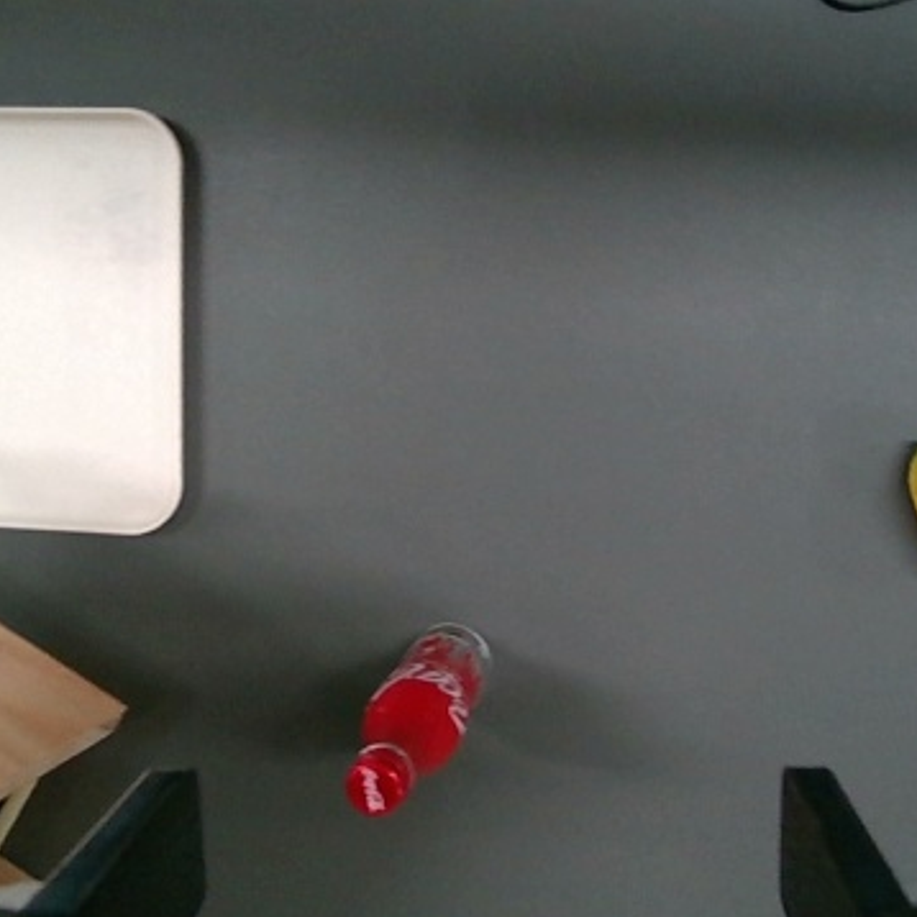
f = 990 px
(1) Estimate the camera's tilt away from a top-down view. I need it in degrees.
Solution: 11°
